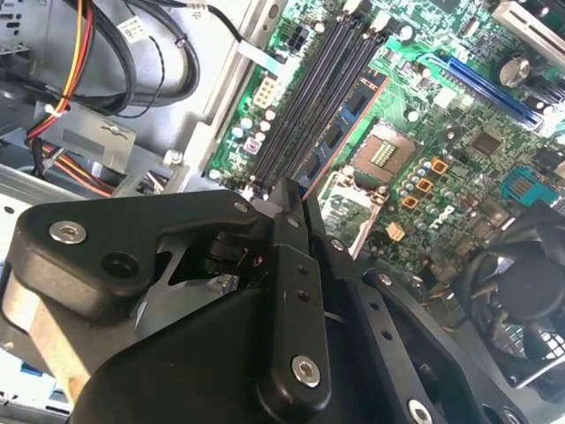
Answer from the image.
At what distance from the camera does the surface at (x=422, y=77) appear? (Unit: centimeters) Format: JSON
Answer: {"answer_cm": 24.7}
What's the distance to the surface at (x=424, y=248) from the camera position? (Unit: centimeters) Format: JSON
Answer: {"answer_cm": 32.6}
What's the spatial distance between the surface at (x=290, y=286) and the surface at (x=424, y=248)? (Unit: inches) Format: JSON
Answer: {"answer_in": 10.9}
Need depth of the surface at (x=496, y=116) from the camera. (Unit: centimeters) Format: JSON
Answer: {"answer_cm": 26.3}
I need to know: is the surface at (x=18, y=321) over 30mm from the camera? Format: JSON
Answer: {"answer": true}
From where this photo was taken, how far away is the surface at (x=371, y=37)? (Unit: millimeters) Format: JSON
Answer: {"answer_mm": 225}
